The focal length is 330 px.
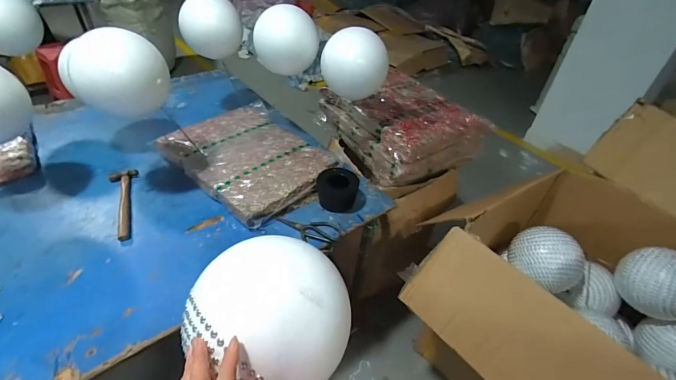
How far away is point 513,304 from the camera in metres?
0.798

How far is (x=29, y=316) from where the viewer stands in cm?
66.6

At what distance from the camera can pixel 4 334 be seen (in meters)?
0.632

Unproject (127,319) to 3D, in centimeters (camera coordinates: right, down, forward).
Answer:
(-42.1, 26.0, 66.9)

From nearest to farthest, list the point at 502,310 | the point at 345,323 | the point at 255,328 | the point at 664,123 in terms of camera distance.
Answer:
the point at 255,328, the point at 345,323, the point at 502,310, the point at 664,123

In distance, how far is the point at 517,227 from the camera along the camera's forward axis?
4.199 ft

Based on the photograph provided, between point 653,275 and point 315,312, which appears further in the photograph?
point 653,275

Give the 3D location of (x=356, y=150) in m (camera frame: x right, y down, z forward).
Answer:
(0.068, -0.146, 1.235)

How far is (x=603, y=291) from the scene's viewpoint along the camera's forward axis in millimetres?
1073

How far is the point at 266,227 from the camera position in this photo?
0.881m

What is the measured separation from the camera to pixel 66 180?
1.006 meters

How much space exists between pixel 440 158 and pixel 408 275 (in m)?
0.457

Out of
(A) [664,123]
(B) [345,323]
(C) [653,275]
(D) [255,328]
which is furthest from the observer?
(A) [664,123]

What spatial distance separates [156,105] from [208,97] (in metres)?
0.750

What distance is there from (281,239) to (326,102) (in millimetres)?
1028

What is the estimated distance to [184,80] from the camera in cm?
173.8

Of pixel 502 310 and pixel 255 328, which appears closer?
pixel 255 328

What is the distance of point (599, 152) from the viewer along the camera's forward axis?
4.006 ft

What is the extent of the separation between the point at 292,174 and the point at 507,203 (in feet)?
2.205

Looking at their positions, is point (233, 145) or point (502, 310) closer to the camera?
point (502, 310)

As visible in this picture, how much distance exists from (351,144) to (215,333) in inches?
39.72

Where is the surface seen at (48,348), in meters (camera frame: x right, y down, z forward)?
(-0.538, 0.295, 0.621)

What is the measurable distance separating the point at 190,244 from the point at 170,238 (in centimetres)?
6.0
